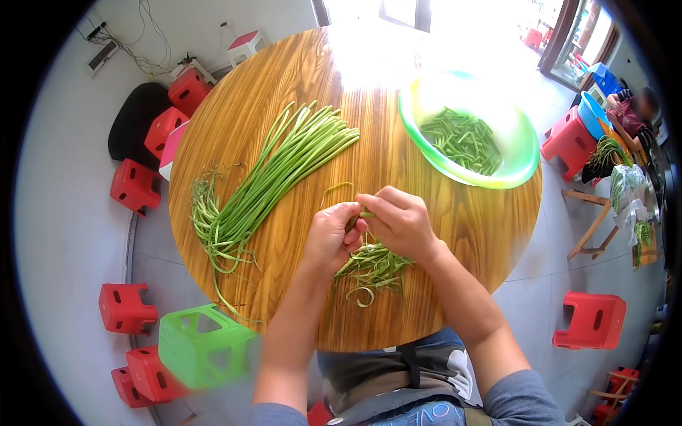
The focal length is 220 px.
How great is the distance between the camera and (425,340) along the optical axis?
0.46 metres

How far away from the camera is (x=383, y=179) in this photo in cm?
40.0

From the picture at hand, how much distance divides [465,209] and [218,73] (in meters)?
2.62

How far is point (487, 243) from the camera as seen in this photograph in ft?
1.12

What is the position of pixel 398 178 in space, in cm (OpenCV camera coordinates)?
(9.8, -7.8, 39.8)

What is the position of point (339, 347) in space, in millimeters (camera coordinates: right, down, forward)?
(-12, 216, 324)

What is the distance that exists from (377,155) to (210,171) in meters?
0.41

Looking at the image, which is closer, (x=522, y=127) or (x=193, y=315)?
(x=522, y=127)

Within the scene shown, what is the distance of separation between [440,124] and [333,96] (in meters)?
0.27

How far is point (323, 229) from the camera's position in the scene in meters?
0.28

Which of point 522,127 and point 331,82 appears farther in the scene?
point 331,82

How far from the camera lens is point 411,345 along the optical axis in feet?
1.50

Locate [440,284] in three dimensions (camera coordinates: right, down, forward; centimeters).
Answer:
(13.2, 9.1, 27.7)

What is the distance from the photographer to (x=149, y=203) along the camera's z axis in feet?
3.60

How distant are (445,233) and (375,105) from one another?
0.33 m

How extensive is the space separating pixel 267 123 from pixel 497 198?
1.810 ft

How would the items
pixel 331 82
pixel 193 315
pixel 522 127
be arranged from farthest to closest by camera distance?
pixel 193 315 > pixel 331 82 > pixel 522 127

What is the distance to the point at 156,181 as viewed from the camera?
3.510 feet

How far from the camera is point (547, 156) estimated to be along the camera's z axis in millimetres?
1091

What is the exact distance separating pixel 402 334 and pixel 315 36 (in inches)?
37.45

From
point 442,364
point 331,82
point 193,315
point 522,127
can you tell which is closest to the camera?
point 522,127

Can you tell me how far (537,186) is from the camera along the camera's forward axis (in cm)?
35.7

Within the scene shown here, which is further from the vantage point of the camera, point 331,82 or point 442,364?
point 331,82
